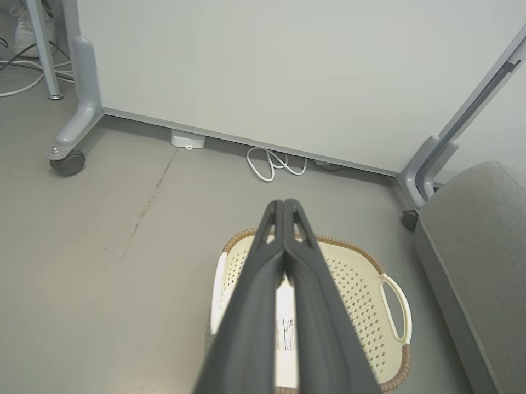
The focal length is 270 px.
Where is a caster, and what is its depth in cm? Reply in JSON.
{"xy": [68, 166], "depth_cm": 57.4}
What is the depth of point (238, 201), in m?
0.70
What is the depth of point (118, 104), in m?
0.67
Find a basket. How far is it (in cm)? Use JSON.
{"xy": [358, 275], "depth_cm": 51.3}
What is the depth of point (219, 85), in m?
0.66
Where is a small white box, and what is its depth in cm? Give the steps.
Pixel: (185, 140)
Edge pixels: (171, 137), (203, 144)
Apparent span = √((203 - 171)² + (144 - 137)²) = 33 px
True span ≈ 9.0 cm
Depth = focal length · true span / apparent span = 270 · 9.0 / 33 = 73.6 cm
